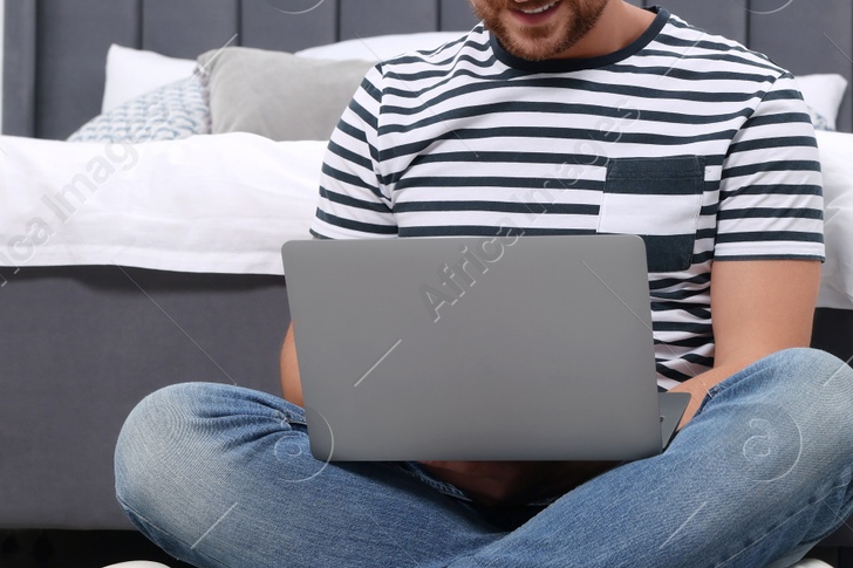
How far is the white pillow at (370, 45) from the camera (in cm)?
311.1
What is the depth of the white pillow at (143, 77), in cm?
320.5
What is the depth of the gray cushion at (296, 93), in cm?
272.7
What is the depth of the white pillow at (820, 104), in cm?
301.8
